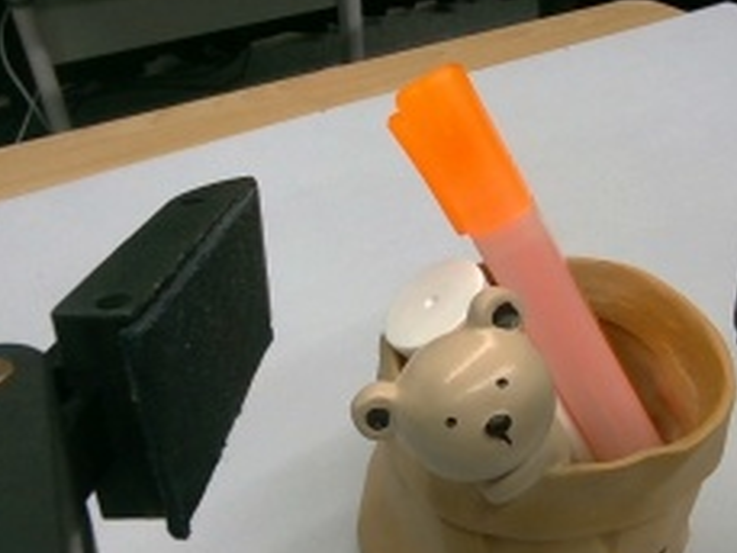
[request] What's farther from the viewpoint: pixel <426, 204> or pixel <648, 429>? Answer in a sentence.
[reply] I'd go with pixel <426, 204>.
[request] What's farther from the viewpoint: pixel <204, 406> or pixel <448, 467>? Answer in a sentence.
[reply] I'd go with pixel <448, 467>.
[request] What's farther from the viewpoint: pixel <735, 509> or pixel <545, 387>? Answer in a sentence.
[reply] I'd go with pixel <735, 509>.
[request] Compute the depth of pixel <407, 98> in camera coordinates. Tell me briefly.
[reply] Estimated at 14.4 centimetres.
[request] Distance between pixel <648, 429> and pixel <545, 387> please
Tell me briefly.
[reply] Straight line: 5.7 centimetres.
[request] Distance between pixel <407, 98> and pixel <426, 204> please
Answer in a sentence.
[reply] It comes to 19.8 centimetres.
